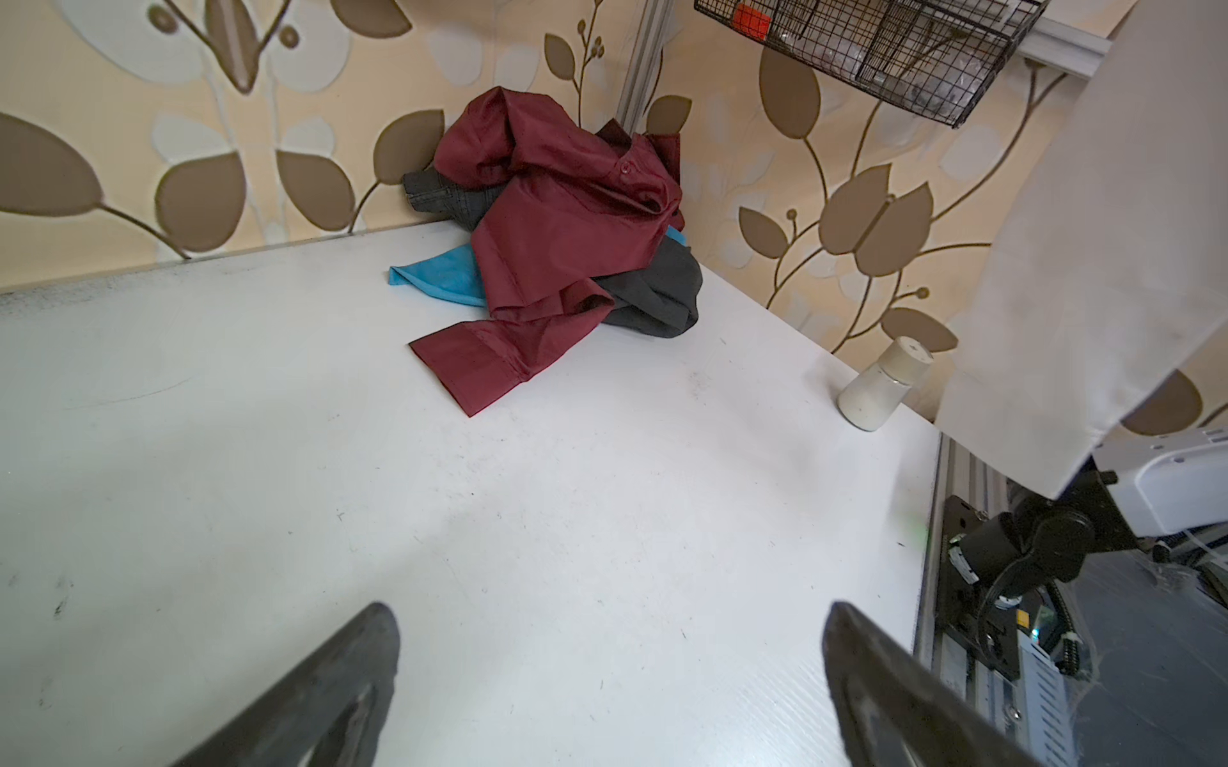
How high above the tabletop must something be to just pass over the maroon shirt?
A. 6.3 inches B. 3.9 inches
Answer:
A.
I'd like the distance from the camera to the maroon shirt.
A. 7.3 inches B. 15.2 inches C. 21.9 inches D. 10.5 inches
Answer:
C.
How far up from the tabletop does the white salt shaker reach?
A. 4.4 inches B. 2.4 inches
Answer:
A.
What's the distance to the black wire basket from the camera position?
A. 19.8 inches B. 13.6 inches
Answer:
A.
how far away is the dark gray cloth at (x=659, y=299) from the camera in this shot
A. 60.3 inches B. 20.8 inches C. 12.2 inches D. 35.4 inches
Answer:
B.
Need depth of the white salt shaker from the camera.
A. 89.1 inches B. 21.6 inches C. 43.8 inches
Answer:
B.
